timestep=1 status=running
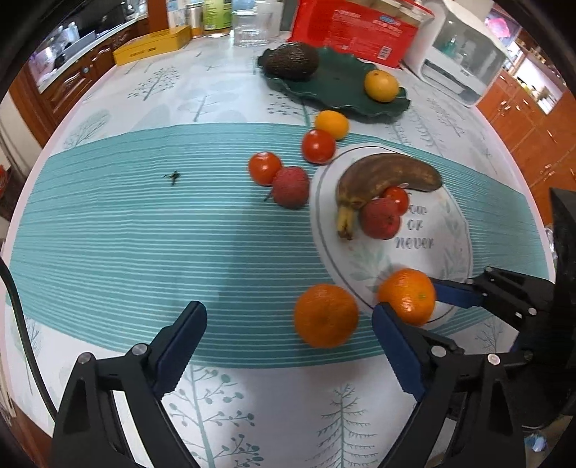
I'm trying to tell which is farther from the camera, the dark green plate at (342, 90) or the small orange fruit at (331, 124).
the dark green plate

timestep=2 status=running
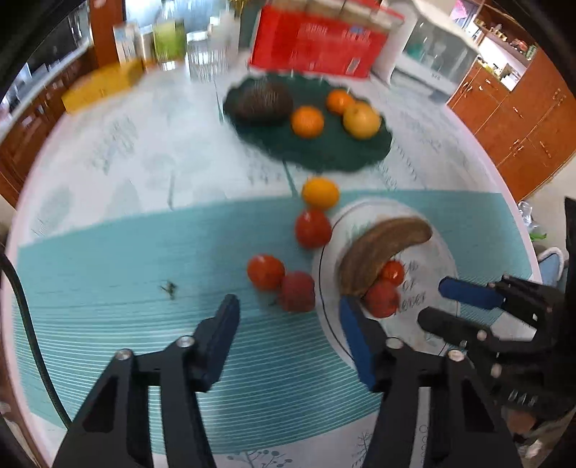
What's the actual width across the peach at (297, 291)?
2.5 cm

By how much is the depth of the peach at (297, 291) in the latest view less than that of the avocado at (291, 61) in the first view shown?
6.0 cm

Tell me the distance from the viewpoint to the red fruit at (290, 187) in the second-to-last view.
15.5 cm

